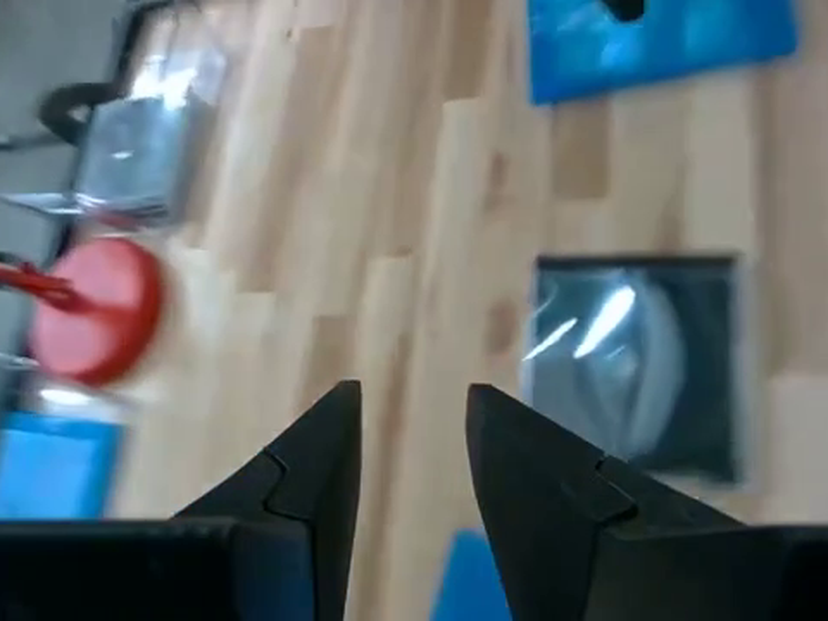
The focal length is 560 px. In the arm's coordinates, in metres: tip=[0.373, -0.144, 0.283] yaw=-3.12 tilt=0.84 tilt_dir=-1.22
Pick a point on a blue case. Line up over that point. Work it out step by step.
Blue case: pixel (599, 54)
Where the gripper would land: (543, 523)
Error right in the picture ~ 0.087 m
Error up in the picture ~ 0.335 m
Picture right, in the arm's axes = (cos(yaw), sin(yaw)) = (cos(-3.12), sin(-3.12)) = (-1.000, -0.022)
Picture up, in the arm's axes = (-sin(yaw), cos(yaw)) = (0.022, -1.000)
Move = error right * picture right + error up * picture up = 0.087 * (-1.000, -0.022) + 0.335 * (0.022, -1.000) = (-0.080, -0.337) m
New position = tip + move = (0.373, -0.144) + (-0.080, -0.337) = (0.293, -0.481) m
Distance to move = sqrt((-0.080)**2 + (-0.337)**2) = 0.346 m
Lined up already (within 0.02 m)? 0.346 >= 0.02, so no
